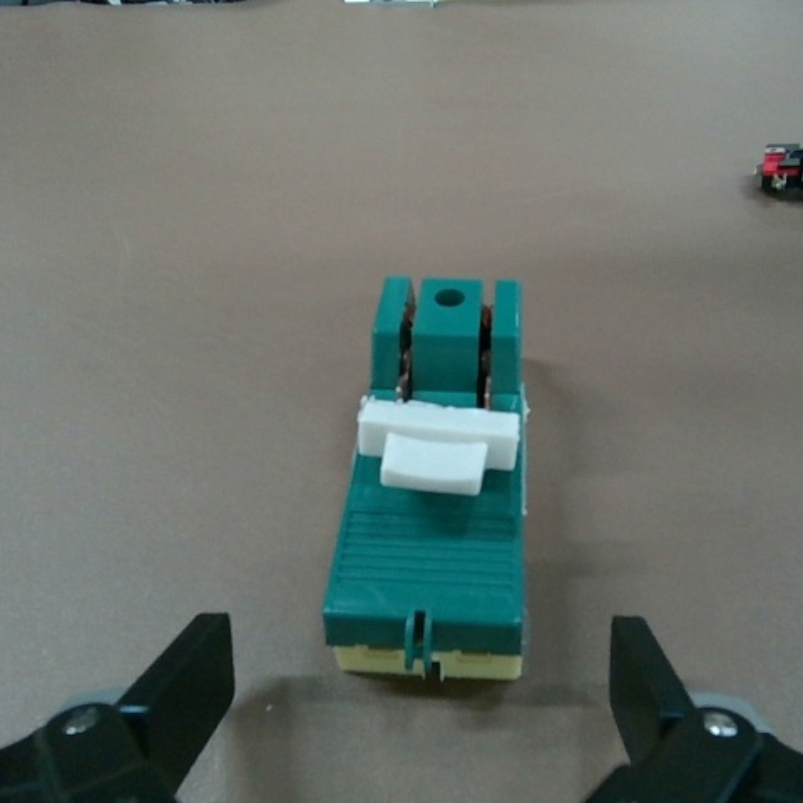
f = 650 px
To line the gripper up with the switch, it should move 0.4cm to the right and 4.7cm up.
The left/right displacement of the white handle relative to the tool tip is 0.5cm to the right.
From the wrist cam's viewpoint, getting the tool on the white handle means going up.
